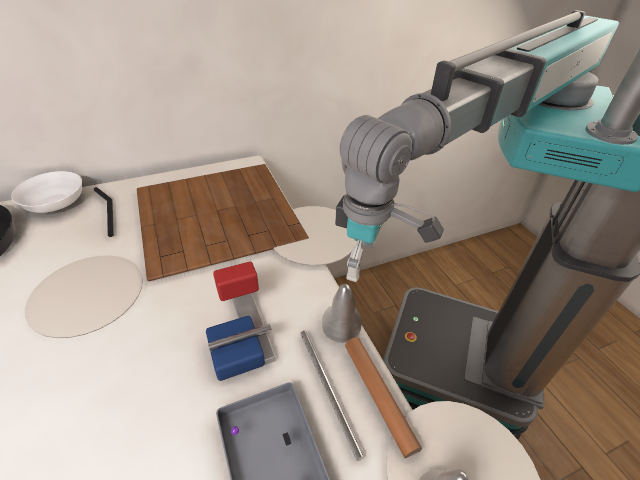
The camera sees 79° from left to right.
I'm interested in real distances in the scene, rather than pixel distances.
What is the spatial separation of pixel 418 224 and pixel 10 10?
1.18 metres

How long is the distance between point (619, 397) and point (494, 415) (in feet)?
2.53

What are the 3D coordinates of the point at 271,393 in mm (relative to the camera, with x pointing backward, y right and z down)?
(-751, -94, 298)

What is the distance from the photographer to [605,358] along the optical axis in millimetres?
1845

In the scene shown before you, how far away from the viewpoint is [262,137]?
1478mm

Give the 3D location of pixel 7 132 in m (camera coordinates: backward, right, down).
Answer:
(-1.147, -0.926, -0.319)

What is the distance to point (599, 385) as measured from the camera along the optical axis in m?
1.74

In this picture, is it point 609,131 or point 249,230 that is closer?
point 609,131

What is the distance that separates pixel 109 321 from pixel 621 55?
92.72 inches

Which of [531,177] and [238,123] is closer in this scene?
[238,123]

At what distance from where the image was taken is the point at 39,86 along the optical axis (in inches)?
43.59

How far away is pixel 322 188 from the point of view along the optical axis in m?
1.75

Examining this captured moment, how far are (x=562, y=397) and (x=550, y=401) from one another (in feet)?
0.21

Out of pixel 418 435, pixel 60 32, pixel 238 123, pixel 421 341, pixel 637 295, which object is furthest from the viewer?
pixel 637 295

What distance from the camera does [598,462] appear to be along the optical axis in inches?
59.08

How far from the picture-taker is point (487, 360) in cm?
145.5

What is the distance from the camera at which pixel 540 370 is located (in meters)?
1.28

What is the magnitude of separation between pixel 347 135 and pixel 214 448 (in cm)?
58.8

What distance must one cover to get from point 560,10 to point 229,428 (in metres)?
2.01

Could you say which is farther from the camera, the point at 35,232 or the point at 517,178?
the point at 517,178

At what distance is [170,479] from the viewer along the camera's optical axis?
0.65 metres

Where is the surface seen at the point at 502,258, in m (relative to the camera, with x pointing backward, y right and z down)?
(-2.346, 1.106, 0.112)

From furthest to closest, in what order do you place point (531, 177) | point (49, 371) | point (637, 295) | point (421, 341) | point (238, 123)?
point (531, 177) > point (637, 295) > point (421, 341) > point (238, 123) > point (49, 371)
